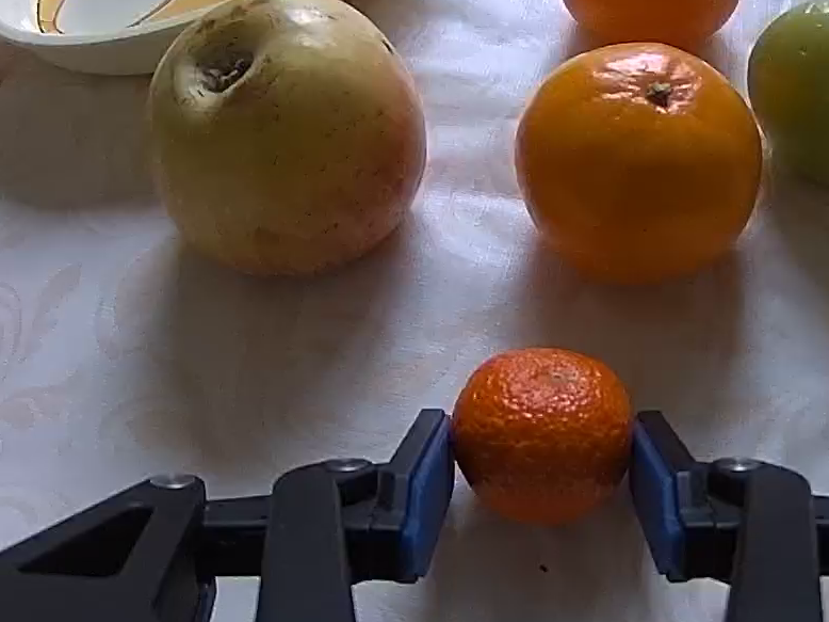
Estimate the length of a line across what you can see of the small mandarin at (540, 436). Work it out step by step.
Actual size ~ 3.0 cm
Edge pixels: (533, 523), (548, 348)
Size in pixels = sqrt((548 - 533)**2 + (523 - 348)**2) = 176 px
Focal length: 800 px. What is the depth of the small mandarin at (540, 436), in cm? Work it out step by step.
Distance from the camera = focal length * actual size / size in pixels = 800 * 3.0 / 176 = 13.6 cm
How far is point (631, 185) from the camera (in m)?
0.160
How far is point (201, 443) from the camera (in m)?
0.165
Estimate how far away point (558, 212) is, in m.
0.169
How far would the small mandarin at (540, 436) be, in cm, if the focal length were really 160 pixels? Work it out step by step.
Distance from the camera = focal length * actual size / size in pixels = 160 * 3.0 / 176 = 2.7 cm
